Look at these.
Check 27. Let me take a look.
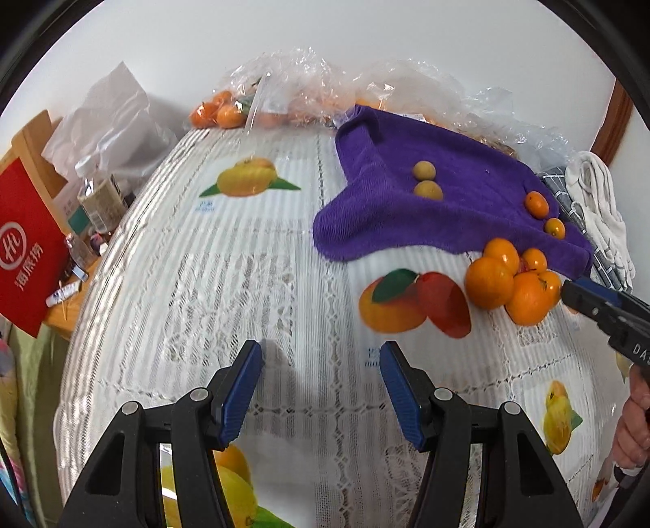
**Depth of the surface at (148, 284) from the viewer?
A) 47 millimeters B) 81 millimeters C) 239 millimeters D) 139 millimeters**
D

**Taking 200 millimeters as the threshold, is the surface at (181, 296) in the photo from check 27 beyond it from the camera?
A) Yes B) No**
B

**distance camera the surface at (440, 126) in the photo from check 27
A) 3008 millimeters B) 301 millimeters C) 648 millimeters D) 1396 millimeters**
B

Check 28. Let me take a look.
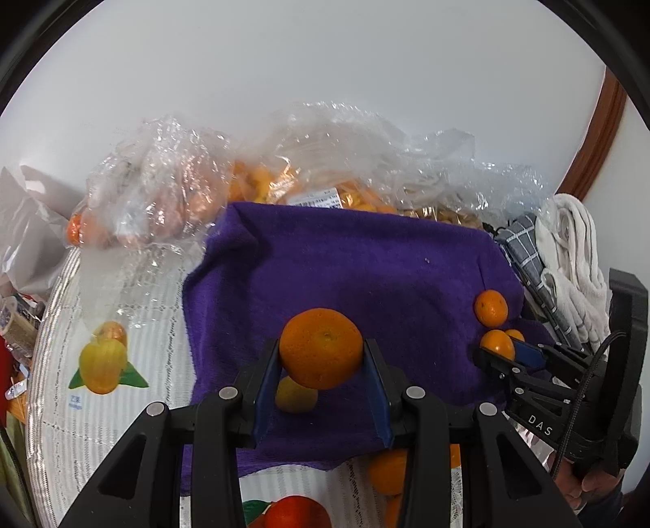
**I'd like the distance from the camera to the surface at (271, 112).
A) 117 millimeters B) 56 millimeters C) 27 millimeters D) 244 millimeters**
D

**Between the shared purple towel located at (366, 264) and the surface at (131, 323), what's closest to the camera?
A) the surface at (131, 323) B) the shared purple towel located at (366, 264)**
A

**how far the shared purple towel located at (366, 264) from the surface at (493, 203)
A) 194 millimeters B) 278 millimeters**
A

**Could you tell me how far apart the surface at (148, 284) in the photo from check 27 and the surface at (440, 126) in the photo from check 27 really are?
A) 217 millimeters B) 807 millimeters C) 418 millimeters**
C

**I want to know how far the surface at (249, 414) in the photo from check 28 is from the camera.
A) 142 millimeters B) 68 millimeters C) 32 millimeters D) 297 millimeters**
B

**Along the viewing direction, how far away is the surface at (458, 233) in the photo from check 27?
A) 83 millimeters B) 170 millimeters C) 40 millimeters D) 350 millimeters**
B

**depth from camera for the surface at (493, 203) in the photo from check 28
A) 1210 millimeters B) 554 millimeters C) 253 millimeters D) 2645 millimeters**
C

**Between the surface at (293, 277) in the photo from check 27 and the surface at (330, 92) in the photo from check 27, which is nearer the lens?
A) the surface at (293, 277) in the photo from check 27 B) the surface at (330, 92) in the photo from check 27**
A

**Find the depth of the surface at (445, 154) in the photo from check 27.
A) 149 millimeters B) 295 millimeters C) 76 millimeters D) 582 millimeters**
B

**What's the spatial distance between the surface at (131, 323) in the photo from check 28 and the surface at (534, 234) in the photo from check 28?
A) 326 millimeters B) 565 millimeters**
B

